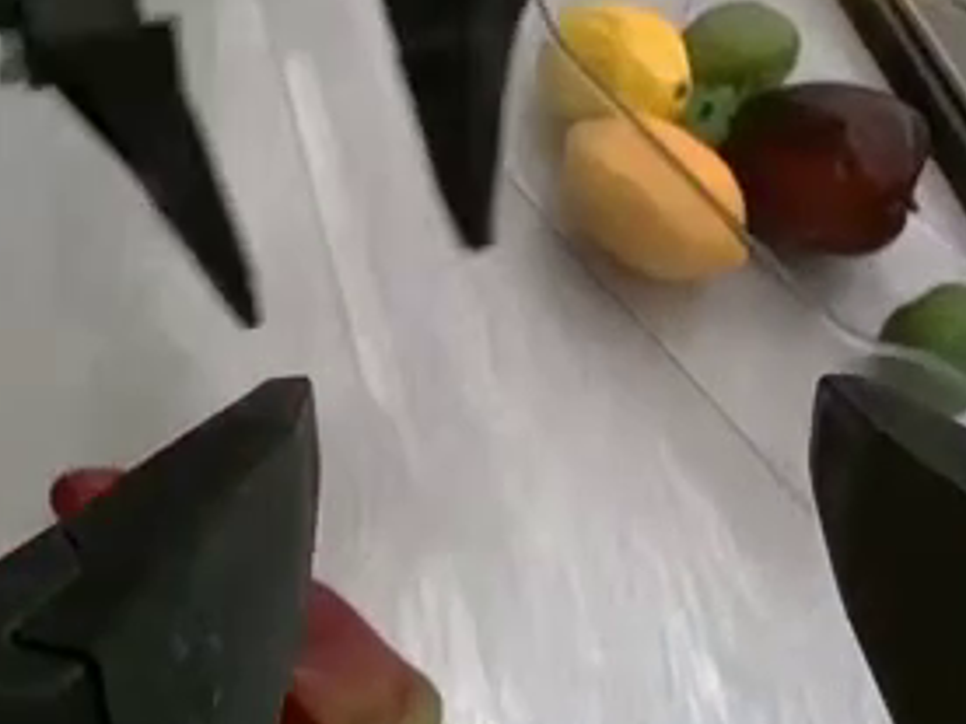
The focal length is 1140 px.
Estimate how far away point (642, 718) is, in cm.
34.0
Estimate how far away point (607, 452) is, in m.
0.394
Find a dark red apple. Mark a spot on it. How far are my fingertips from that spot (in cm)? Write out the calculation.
Where the fingertips would meet: pixel (569, 431), depth ≈ 10.9 cm
Dark red apple: pixel (824, 148), depth ≈ 43.3 cm
Forward = object depth - fingertip depth = 43.3 - 10.9 = 32.4 cm
Right of the fingertips ≈ 12.8 cm
Down from the fingertips ≈ -5.2 cm
Total distance = √(forward² + right² + down²) = √(32.4² + 12.8² + (-5.2)²) = 35.2 cm
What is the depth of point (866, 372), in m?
0.438
